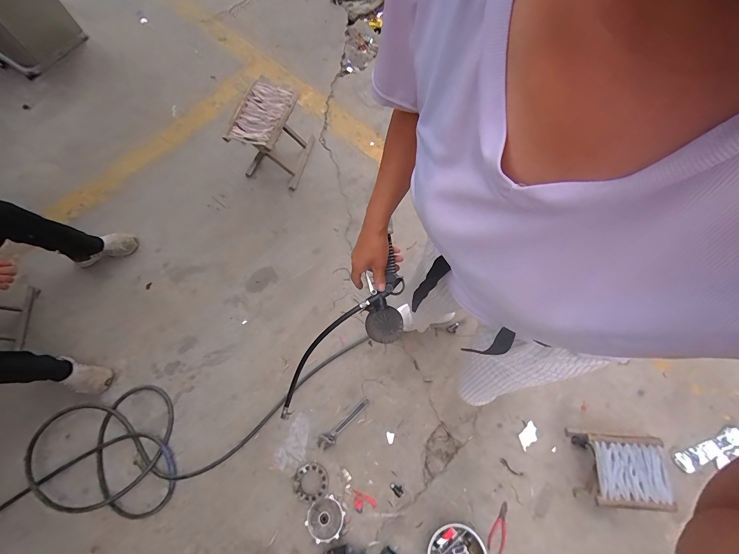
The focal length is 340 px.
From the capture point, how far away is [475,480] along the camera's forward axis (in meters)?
1.191

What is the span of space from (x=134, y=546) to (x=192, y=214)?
1.251 meters

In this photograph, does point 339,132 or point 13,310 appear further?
point 339,132

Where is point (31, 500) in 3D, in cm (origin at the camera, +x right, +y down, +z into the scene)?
(-113.1, 74.9, 112.6)

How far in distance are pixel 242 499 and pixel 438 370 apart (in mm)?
833

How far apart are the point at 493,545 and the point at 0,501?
1649mm

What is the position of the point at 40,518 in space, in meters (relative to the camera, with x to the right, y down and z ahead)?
(-1.080, 0.792, 1.104)

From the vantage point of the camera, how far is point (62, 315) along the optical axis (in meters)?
1.265

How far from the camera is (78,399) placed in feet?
3.912

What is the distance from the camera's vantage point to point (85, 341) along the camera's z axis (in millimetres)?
1251

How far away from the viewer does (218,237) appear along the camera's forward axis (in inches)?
58.21

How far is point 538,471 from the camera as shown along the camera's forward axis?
1.191 m

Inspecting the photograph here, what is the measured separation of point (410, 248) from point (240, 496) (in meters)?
1.141

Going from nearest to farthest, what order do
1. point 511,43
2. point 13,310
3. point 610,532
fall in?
point 511,43
point 610,532
point 13,310

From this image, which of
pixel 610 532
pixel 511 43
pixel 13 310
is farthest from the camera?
pixel 13 310

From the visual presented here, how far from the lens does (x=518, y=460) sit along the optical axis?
1202 millimetres

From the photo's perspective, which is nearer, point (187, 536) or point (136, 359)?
point (187, 536)

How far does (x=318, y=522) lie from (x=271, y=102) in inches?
62.81

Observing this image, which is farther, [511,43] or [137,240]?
[137,240]

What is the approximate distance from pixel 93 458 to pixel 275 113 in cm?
144.0

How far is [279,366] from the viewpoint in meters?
1.322

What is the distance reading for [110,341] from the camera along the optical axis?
128.8 centimetres

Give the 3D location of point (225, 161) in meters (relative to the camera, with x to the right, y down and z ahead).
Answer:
(-0.683, -0.545, 1.591)
